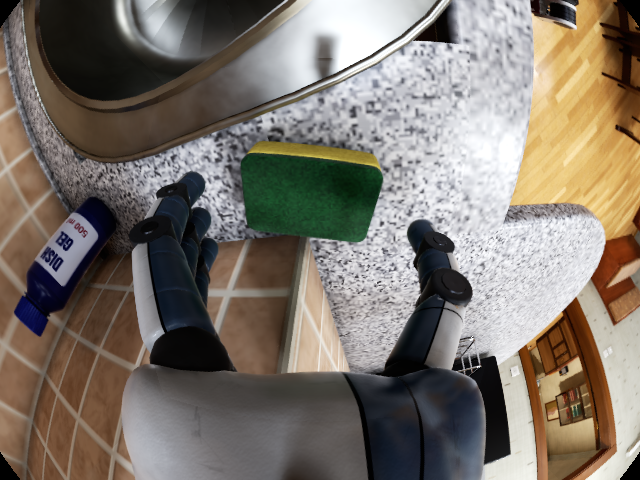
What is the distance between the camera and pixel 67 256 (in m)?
0.144

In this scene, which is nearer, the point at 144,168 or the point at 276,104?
the point at 276,104

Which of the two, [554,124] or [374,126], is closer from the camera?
[374,126]

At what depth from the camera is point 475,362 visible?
480 mm

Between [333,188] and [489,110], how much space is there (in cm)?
13.8

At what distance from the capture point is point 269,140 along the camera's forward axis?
0.522ft

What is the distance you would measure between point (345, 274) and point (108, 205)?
0.319 metres

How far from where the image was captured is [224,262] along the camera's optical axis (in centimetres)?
21.3

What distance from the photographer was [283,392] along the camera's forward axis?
0.031m

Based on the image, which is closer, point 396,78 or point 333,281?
point 396,78

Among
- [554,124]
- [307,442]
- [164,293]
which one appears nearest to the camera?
[307,442]

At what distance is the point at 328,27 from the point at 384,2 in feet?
0.133

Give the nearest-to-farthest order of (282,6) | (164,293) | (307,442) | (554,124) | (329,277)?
(307,442) → (164,293) → (282,6) → (329,277) → (554,124)

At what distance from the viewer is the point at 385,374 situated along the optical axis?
2.40 inches

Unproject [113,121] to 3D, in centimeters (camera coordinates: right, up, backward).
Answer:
(-19.6, 11.2, -13.6)

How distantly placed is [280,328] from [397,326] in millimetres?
266

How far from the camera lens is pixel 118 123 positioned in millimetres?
138

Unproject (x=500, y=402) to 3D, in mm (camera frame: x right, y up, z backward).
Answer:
(480, -432, -370)

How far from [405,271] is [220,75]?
26.0cm

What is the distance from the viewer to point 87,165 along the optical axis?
0.166m

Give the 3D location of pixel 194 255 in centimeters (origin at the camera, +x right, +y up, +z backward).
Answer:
(-6.0, -0.7, -9.9)

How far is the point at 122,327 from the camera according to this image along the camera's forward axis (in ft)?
0.554

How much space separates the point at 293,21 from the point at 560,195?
1.980 metres
